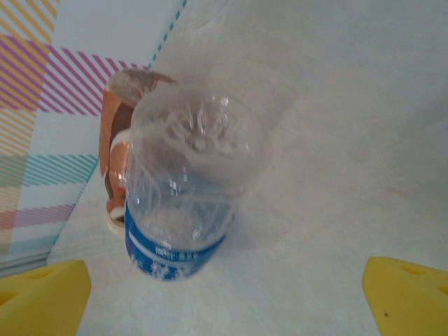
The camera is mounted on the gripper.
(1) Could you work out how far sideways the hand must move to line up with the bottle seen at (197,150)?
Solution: Left 1.4 cm.
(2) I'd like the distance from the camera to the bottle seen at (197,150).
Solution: 14.0 cm.
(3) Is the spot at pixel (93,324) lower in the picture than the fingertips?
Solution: Yes.
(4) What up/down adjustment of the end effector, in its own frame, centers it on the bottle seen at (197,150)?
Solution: Up 1.9 cm.
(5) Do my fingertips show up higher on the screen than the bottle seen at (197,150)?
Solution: No.
